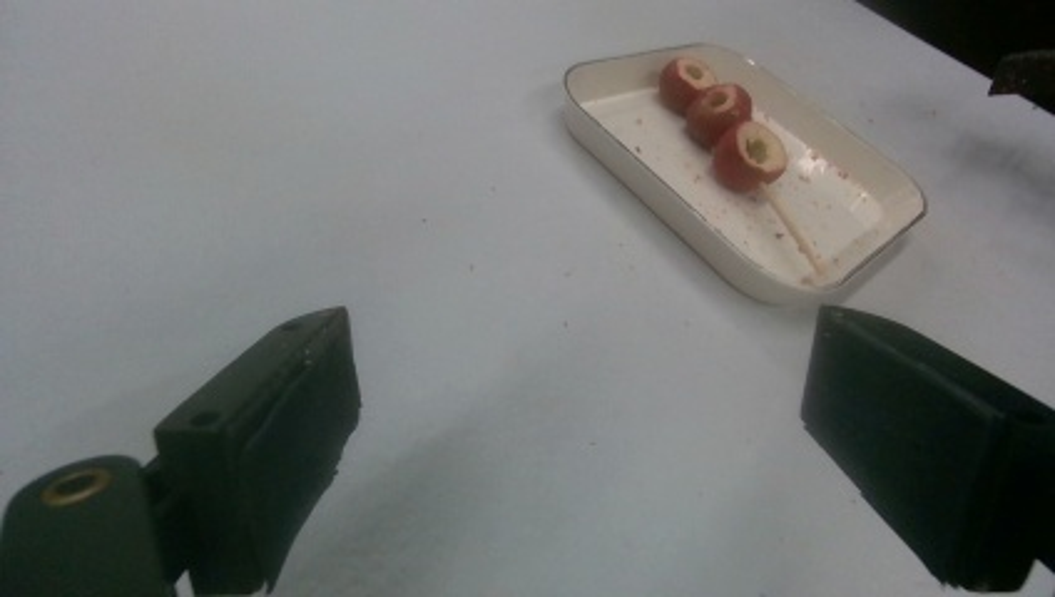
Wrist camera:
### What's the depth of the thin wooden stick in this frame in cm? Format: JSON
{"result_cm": 25.0}

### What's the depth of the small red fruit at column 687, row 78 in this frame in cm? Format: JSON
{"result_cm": 27.0}

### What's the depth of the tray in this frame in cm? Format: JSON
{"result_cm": 27.6}

